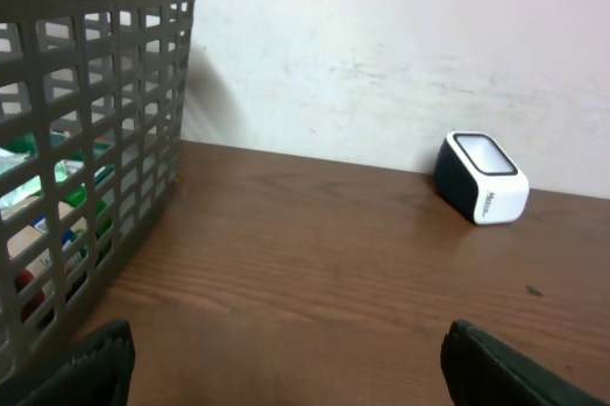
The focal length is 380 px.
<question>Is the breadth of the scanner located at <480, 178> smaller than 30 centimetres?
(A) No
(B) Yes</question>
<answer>(B)</answer>
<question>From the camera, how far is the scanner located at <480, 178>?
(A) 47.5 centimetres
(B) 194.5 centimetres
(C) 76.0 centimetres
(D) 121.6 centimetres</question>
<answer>(A)</answer>
